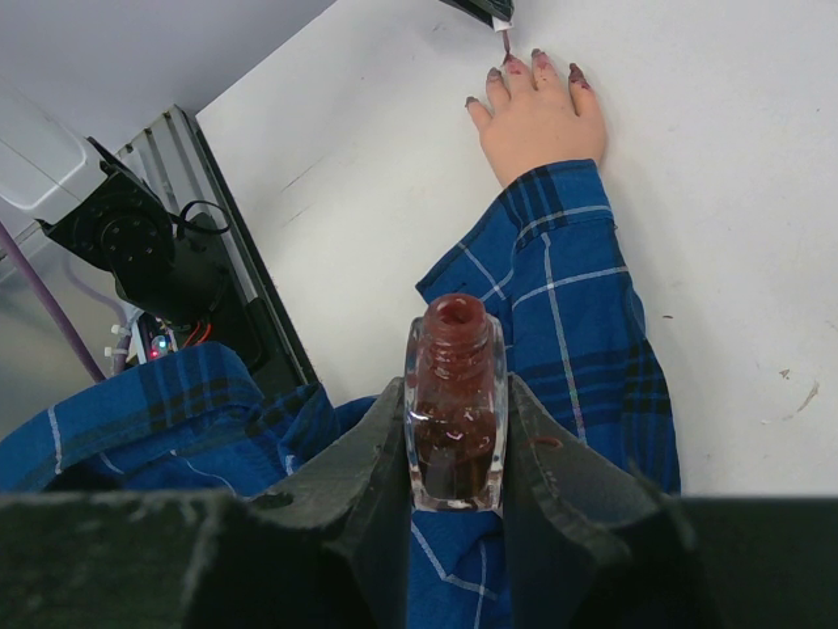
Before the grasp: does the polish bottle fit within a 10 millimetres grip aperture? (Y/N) N
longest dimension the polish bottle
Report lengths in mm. Approximately 47 millimetres
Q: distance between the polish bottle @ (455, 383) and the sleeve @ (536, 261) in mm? Approximately 218 millimetres
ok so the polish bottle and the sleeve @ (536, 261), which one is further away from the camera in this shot The sleeve
